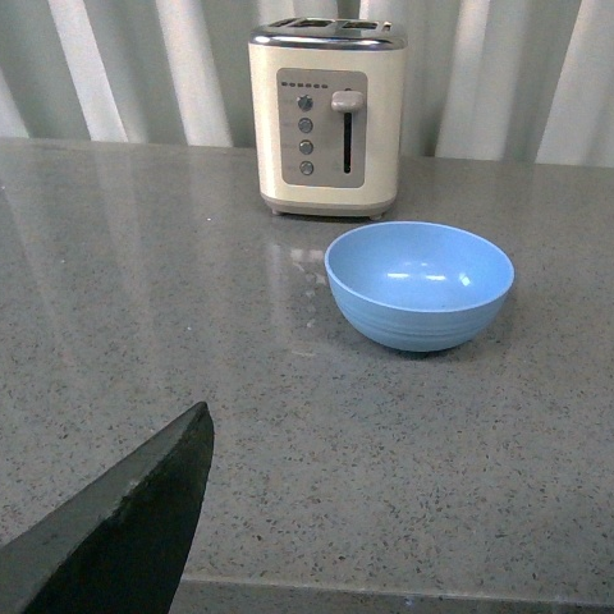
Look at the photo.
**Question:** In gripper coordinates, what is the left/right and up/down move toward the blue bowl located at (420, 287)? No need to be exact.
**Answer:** 3 centimetres to the right / 12 centimetres down

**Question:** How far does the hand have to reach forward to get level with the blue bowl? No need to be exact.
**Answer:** 30 centimetres

